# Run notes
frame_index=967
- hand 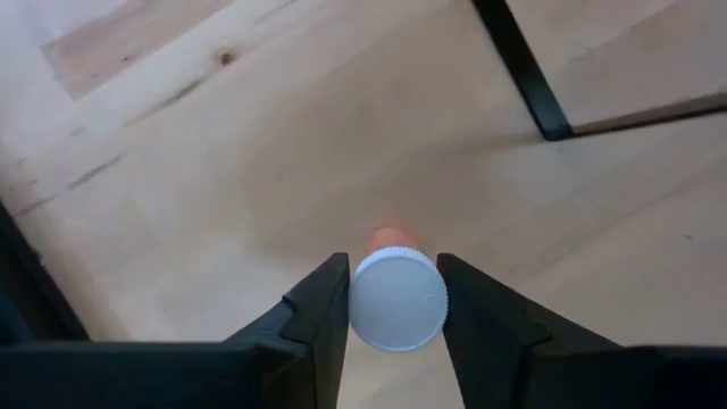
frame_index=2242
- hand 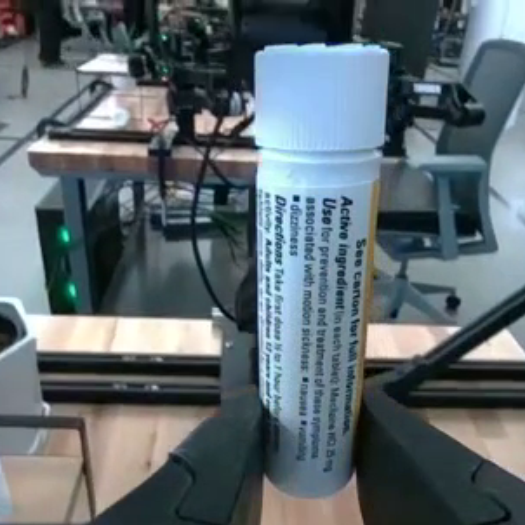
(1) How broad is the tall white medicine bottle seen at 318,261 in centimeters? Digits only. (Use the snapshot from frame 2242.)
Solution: 1.8
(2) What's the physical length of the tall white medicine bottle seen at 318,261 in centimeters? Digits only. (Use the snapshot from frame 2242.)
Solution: 7.4
